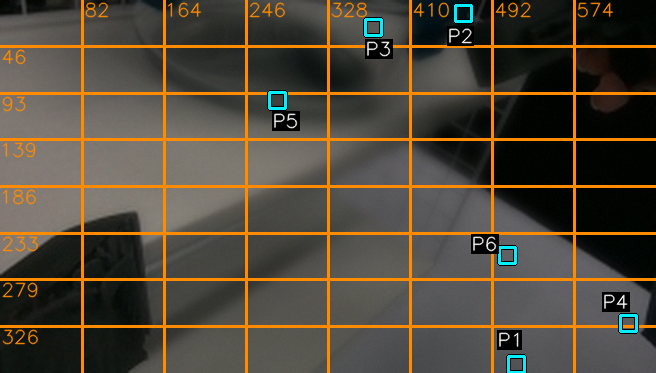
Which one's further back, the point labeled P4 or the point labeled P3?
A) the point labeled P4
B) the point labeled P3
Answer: A)
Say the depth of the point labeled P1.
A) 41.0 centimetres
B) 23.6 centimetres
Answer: A)
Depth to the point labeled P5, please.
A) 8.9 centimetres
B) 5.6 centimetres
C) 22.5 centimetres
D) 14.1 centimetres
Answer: C)
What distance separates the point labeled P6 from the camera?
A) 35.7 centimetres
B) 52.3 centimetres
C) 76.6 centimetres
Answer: B)
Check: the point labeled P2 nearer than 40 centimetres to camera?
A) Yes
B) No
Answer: A)
